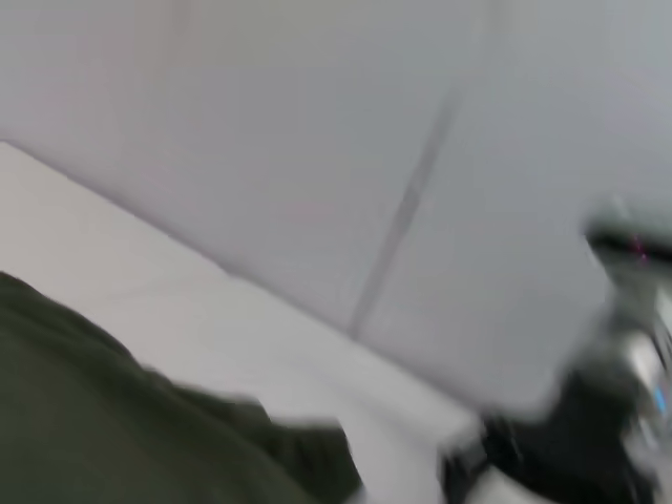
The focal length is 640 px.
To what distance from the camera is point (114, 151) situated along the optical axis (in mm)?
899

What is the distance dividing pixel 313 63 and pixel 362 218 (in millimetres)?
203

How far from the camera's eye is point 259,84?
82.2 centimetres

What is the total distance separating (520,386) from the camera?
757 millimetres

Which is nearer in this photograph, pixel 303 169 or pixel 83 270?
pixel 83 270

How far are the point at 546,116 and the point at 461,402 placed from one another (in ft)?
1.146

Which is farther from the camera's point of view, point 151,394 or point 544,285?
point 544,285

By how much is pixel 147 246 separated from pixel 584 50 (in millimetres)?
553

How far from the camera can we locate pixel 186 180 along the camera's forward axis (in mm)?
869

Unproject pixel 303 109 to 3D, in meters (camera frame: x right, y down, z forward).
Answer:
(-0.031, -0.185, 0.807)

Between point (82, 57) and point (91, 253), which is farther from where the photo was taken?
point (82, 57)

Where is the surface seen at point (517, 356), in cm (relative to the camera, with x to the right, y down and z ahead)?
(22.1, 11.8, 75.4)

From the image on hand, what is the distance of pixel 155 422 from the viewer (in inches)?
17.14

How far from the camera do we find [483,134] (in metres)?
0.741

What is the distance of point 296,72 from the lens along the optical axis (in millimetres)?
805

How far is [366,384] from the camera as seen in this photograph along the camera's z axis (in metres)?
0.696

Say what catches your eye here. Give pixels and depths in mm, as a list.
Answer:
- shirt (104, 419): 426 mm

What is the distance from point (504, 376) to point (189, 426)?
1.458 feet
